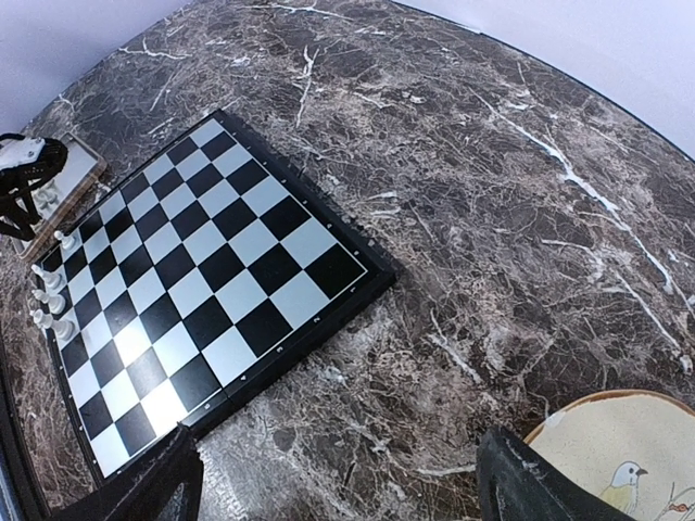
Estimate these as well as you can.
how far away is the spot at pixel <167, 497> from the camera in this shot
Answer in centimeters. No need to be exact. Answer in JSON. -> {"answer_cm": 7}
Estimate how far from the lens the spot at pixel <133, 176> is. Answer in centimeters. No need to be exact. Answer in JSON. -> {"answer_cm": 35}
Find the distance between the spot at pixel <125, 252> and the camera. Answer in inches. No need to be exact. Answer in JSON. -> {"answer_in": 12}
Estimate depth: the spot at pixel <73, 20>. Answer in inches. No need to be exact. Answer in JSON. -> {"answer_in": 21}
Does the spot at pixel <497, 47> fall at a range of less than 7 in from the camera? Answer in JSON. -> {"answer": false}
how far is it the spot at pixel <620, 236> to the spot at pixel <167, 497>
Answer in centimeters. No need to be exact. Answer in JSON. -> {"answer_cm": 34}
